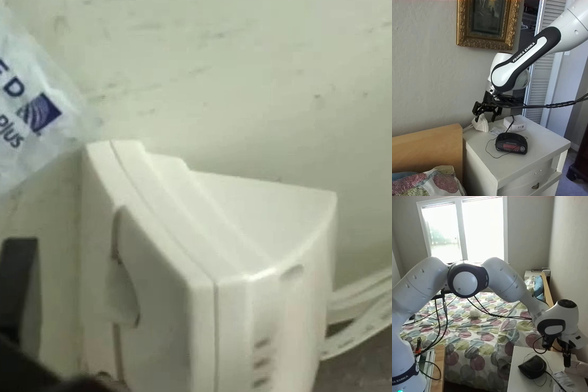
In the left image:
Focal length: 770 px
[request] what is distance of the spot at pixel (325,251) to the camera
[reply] 8.1 in.
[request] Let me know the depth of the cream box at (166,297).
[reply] 7.3 in.
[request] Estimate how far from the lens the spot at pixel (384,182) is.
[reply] 9.6 in.
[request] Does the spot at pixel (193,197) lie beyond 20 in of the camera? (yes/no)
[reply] No.
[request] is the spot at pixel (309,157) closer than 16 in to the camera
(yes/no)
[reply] Yes.
